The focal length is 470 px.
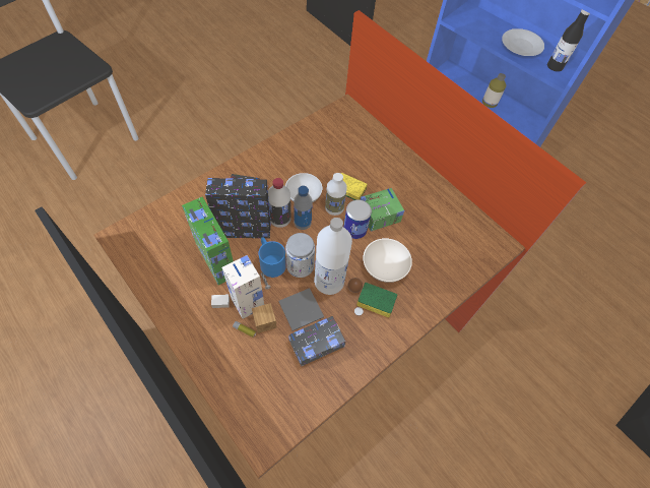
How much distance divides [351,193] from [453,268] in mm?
392

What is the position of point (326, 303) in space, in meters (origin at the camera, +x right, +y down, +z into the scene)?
(0.004, 0.169, 1.346)

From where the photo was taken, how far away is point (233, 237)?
143.8cm

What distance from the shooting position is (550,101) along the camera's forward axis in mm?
1949

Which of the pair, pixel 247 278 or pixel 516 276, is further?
pixel 516 276

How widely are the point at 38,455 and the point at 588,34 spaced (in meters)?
2.542

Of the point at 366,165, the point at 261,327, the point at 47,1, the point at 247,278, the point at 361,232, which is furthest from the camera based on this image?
the point at 47,1

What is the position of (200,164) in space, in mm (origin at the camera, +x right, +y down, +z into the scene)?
(-662, -424, 2519)

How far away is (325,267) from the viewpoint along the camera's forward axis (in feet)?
4.025

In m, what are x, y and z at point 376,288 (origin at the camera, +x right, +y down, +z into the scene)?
(0.145, 0.125, 1.340)

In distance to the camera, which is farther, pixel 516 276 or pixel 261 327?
pixel 516 276

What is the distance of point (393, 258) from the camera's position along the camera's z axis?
1.425m

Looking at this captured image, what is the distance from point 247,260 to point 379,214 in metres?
0.457

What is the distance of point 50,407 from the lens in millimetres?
1867

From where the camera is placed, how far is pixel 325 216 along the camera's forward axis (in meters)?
1.497

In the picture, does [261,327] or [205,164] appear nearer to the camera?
[261,327]

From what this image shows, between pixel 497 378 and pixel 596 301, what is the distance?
655 mm

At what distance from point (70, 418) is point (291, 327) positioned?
1.151m

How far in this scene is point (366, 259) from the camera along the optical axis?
1.398 m

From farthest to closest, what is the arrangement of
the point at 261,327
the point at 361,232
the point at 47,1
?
the point at 47,1, the point at 361,232, the point at 261,327

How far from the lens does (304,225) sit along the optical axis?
4.742 ft

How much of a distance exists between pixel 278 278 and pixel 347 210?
0.280m

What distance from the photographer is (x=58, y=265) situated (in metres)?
2.179
